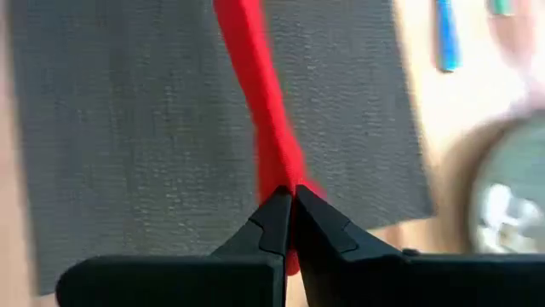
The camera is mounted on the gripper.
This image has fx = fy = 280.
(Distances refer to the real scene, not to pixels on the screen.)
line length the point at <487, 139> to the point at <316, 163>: 17.5 cm
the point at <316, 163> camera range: 25.6 cm
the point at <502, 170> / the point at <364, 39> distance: 17.6 cm
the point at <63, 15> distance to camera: 25.0 cm
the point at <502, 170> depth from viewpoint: 25.1 cm
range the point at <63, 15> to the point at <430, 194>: 38.0 cm
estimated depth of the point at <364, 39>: 26.8 cm
